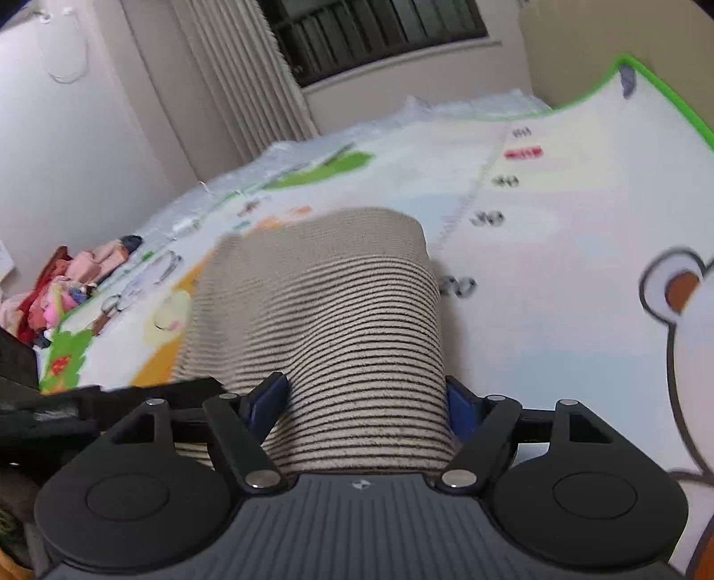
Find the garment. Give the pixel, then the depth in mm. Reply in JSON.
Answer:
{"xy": [330, 321], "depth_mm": 134}

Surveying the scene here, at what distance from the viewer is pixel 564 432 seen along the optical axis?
0.215 feet

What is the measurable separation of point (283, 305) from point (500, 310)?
13.6cm

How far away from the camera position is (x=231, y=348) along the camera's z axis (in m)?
0.15

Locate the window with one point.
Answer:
(370, 35)

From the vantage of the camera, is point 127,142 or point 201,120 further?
point 201,120

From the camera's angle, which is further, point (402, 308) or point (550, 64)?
point (550, 64)

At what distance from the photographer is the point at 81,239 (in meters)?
1.23

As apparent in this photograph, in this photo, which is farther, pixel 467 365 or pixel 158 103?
pixel 158 103

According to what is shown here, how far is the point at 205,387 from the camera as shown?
0.438 ft

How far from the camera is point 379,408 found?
0.11 metres

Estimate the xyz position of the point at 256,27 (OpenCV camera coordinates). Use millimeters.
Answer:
(-673, -1762, 1505)

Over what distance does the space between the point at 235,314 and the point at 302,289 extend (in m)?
0.04

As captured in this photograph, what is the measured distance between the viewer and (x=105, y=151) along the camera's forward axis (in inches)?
50.86

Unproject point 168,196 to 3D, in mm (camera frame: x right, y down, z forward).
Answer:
(-1180, -642, 1711)

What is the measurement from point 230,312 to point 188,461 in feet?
0.38

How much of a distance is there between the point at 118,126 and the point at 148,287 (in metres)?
1.63

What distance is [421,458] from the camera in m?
0.10

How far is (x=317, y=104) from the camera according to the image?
191.1cm
